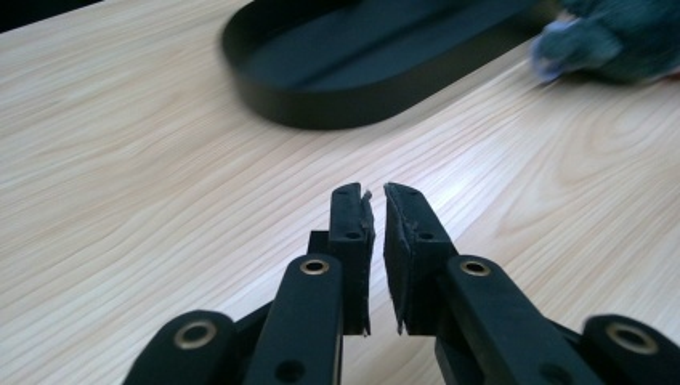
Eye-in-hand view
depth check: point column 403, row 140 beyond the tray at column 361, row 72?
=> no
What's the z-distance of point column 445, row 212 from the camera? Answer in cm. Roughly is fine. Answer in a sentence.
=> Point column 445, row 212 has a depth from the camera of 17 cm.
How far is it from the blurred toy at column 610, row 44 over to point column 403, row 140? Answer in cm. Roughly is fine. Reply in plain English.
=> Straight-line distance, the blurred toy at column 610, row 44 to point column 403, row 140: 13 cm.
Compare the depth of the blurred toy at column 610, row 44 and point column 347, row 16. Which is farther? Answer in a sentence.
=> Of the blurred toy at column 610, row 44 and point column 347, row 16, the one sitting further away is point column 347, row 16.
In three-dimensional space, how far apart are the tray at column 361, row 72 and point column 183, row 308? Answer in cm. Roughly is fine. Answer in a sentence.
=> distance from the tray at column 361, row 72 to point column 183, row 308 is roughly 19 cm
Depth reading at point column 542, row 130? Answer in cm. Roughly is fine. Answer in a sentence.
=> Point column 542, row 130 lies at roughly 20 cm from the camera.
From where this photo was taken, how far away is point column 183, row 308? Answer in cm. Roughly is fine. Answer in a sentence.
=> From the lens, point column 183, row 308 is about 15 cm away.
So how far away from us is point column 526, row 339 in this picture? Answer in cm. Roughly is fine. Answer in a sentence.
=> The range from the camera to point column 526, row 339 is 5 cm.
